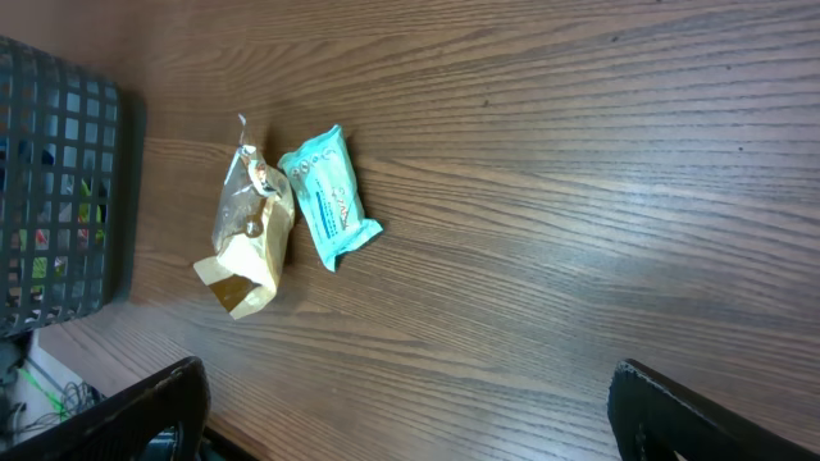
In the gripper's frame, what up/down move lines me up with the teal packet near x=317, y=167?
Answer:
Move 4.3 centimeters down.
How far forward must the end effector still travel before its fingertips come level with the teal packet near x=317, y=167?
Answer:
About 32.5 centimeters.
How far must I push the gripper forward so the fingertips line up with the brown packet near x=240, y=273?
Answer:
28.6 centimeters ahead.
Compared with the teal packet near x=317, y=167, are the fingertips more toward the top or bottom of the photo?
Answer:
The fingertips are nearer the bottom of the photo than the teal packet near x=317, y=167.
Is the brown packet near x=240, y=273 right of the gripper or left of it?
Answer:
I'd say left.
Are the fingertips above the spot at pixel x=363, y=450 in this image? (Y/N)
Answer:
Y.
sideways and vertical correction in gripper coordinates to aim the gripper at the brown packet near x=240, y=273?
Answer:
It's 16.8 centimeters left and 14.2 centimeters down.
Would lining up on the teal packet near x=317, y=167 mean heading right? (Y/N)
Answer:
N
